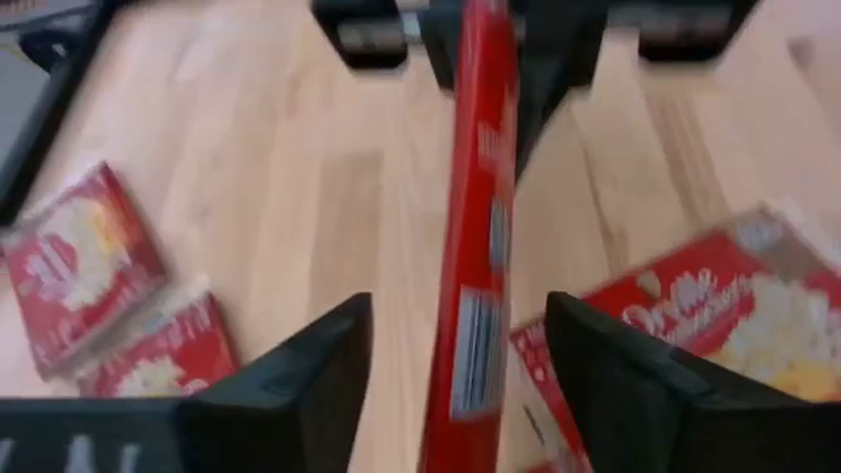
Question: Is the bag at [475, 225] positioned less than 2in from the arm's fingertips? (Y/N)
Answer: Y

